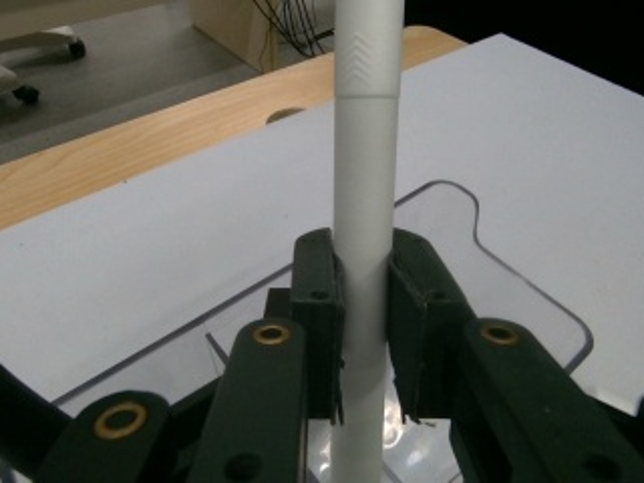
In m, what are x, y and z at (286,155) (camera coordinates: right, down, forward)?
(-0.025, -0.060, 0.304)

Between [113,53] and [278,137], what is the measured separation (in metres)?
1.753

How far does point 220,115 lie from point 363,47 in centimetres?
31.5

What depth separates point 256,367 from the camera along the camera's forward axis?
63 millimetres

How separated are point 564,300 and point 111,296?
23.6 centimetres

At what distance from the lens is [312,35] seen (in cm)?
187.7

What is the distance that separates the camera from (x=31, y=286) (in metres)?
0.222

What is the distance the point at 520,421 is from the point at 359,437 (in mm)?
53

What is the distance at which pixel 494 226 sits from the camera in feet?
0.880

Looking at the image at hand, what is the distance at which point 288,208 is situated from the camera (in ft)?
0.884

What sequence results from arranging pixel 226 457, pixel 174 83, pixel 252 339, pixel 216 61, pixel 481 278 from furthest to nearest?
pixel 216 61 > pixel 174 83 > pixel 481 278 > pixel 252 339 > pixel 226 457

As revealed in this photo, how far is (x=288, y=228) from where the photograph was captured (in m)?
0.258

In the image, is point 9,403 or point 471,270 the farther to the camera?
point 471,270

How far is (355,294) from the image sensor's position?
93 millimetres

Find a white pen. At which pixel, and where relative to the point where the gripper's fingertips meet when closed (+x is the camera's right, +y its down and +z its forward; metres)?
[365,202], offset (0.001, -0.015, -0.026)

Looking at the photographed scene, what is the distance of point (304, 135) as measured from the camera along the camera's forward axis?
0.322 metres

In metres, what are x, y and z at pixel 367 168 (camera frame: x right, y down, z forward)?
(0.009, -0.014, 0.085)

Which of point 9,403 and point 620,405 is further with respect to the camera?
point 620,405
